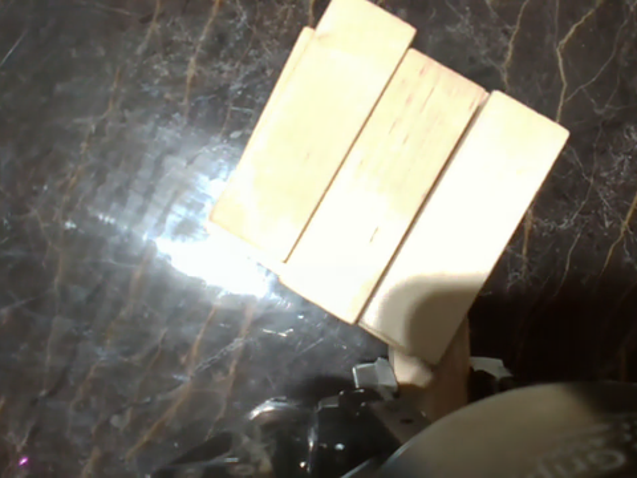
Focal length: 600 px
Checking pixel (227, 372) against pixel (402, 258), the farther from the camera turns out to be pixel (227, 372).
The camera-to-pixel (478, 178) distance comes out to one hundred seventy millimetres.
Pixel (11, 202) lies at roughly two hundred thirty-eight millimetres from the camera.
